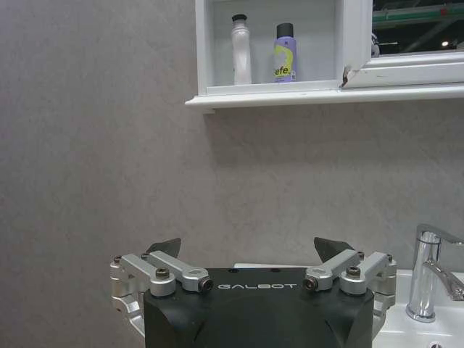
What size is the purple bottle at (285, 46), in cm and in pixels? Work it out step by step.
Physical size ~ 10.8 cm
Edge pixels: (285, 23), (285, 81)
Apparent size = 81 - 23 = 58 px
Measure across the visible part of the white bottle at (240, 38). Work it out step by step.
Physical size ~ 13.6 cm
Edge pixels: (239, 14), (243, 84)
Apparent size = sqrt((243 - 239)**2 + (84 - 14)**2) = 70 px
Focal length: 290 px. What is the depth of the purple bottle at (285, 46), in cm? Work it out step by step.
Depth = focal length * physical size / apparent size = 290 * 10.8 / 58 = 54.0 cm
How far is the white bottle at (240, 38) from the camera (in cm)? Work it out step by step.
Depth = focal length * physical size / apparent size = 290 * 13.6 / 70 = 56.3 cm
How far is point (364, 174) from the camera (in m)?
0.618
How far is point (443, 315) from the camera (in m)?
0.575
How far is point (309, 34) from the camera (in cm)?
62.4
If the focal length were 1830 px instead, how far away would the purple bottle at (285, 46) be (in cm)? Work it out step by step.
Depth = focal length * physical size / apparent size = 1830 * 10.8 / 58 = 340.8 cm
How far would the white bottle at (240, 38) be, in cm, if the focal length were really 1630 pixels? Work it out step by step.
Depth = focal length * physical size / apparent size = 1630 * 13.6 / 70 = 316.7 cm
